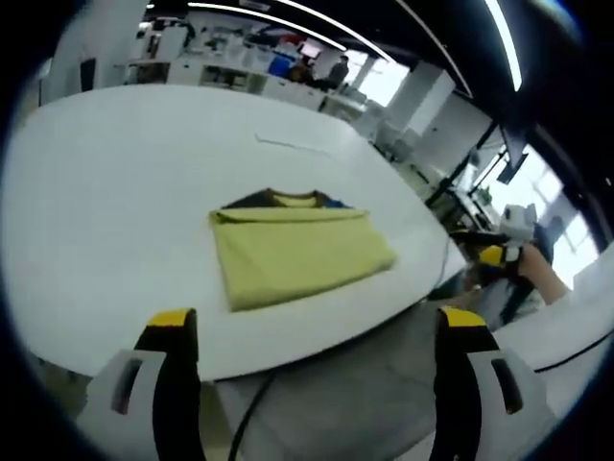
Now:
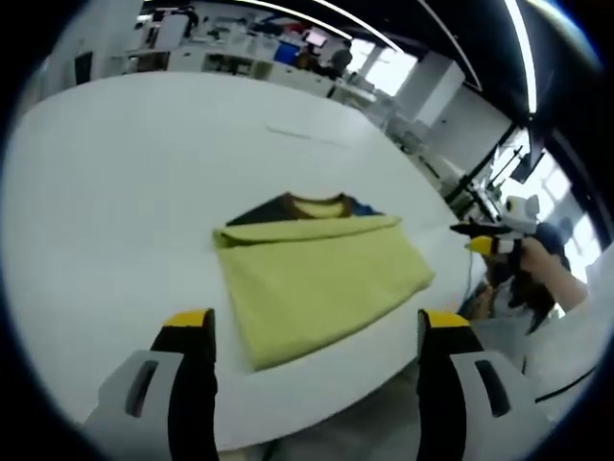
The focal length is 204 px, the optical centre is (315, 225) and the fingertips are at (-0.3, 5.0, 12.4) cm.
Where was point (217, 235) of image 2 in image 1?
[213, 214]
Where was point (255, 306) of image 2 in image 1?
[237, 264]
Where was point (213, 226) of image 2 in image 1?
[209, 209]
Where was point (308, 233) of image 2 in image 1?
[284, 217]
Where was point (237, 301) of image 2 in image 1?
[224, 261]
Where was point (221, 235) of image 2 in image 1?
[216, 214]
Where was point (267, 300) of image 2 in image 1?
[246, 260]
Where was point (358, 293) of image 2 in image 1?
[322, 263]
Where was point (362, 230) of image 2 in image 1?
[331, 218]
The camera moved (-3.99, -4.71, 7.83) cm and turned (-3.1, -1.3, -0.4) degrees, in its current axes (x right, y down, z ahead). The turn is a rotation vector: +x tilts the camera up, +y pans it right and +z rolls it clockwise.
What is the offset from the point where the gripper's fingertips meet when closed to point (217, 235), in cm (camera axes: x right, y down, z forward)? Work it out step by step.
Match in image 1: (213, 214)
Lens distortion: small
Corrected for the turn = (213, 214) rotated by (3.1, 1.3, 0.4) degrees = (218, 202)
Disparity in y = 202 − 235 = -33 px
Pixels from centre = 202 − 225 = -23 px
Depth = (focal length × move down − pixels from centre × move ahead) / disparity = (204 × (-4.71) − (-23) × 7.83) / (-33) = (-960.84 − (-180.09)) / (-33) = -780.75 / (-33) = 23.7 cm
Right of the camera ≈ -12.4 cm
Down from the camera ≈ 1.2 cm
From the fingertips = (right, down, depth) − fingertips = (-12.4, 1.2, 23.7) − (-0.3, 5.0, 12.4) = (-12.1, -3.8, 11.3) cm
Between the fingers? no
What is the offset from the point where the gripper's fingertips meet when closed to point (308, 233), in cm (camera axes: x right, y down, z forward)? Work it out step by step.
Match in image 1: (284, 217)
Lens distortion: small
Corrected for the turn = (284, 217) rotated by (3.1, 1.3, 0.4) degrees = (289, 206)
Disparity in y = 206 − 233 = -27 px
Pixels from centre = 206 − 225 = -19 px
Depth = (focal length × move down − pixels from centre × move ahead) / disparity = (204 × (-4.71) − (-19) × 7.83) / (-27) = (-960.84 − (-148.77)) / (-27) = -812.07 / (-27) = 30.1 cm
Right of the camera = (x − centre x) × depth / focal length = (308 − 315) × 30.1 / 204 = -1.0 cm
Down from the camera = (y − centre y) × depth / focal length = (233 − 225) × 30.1 / 204 = 1.2 cm
From the fingertips = (right, down, depth) − fingertips = (-1.0, 1.2, 30.1) − (-0.3, 5.0, 12.4) = (-0.7, -3.8, 17.7) cm
Between the fingers? no
